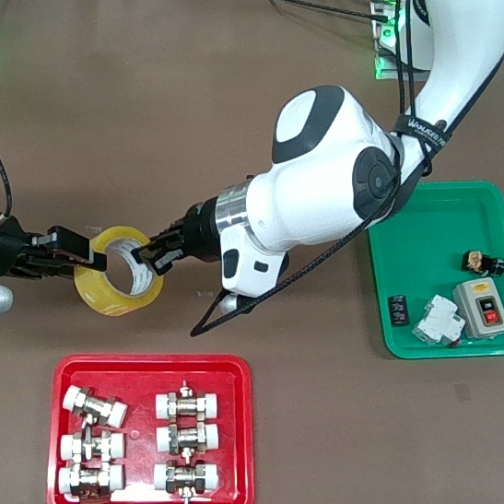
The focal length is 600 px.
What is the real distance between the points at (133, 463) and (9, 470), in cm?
20.7
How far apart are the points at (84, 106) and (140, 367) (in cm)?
55.5
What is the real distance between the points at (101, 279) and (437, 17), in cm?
48.1
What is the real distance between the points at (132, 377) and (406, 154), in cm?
59.9
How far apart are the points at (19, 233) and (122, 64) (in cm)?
70.5
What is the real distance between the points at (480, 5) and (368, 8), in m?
0.789
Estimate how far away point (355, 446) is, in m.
1.018
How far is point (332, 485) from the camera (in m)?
0.999
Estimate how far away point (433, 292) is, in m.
1.101
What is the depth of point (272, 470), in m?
1.005
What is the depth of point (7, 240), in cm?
66.4
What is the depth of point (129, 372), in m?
1.055
